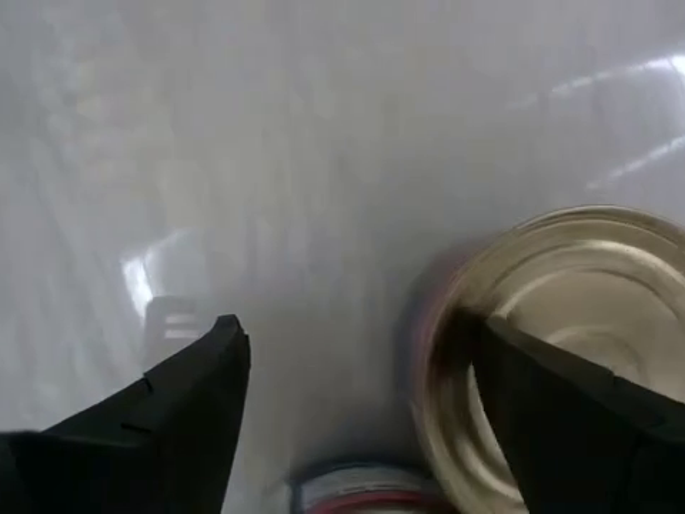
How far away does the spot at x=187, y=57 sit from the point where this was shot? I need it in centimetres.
16.2
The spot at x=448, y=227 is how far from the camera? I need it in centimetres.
17.7
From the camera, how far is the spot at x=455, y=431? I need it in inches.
4.5
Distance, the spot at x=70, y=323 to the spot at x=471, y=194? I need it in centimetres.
15.2
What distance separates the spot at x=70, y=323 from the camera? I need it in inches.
6.1
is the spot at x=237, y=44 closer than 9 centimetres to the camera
no
